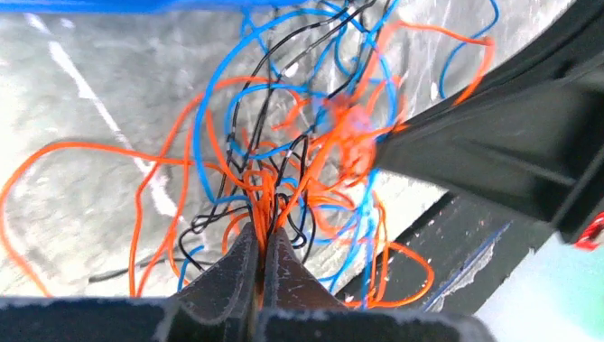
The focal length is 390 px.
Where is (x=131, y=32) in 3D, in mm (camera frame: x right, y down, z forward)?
(-67, -54, 152)

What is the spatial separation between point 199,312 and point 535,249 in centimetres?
38.1

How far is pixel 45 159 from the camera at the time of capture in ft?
0.471

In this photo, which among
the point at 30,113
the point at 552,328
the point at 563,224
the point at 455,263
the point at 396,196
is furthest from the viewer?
the point at 552,328

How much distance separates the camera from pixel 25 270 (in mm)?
147

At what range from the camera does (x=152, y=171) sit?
16.6 centimetres

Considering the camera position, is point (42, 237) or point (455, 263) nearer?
point (42, 237)

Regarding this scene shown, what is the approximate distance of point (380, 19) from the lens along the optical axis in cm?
21.7

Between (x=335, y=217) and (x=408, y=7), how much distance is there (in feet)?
0.416

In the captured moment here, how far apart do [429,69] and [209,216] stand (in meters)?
0.160

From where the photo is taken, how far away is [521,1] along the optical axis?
28.2 centimetres

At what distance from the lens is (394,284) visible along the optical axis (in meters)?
0.270

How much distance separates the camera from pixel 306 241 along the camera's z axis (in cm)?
21.9

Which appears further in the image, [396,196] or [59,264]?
[396,196]

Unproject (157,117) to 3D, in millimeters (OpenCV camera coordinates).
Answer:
(-61, -22, 163)

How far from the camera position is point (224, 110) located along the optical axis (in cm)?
17.9

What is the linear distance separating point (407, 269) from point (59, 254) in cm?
21.5

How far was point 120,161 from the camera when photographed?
0.159 m

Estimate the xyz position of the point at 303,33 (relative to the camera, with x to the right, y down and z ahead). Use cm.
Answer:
(0.1, -6.7, 19.3)

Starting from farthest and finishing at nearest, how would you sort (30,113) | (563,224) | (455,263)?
(455,263) → (563,224) → (30,113)

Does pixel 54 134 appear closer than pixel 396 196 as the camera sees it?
Yes

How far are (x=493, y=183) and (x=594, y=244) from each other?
0.141 ft

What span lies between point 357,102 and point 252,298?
0.159 metres
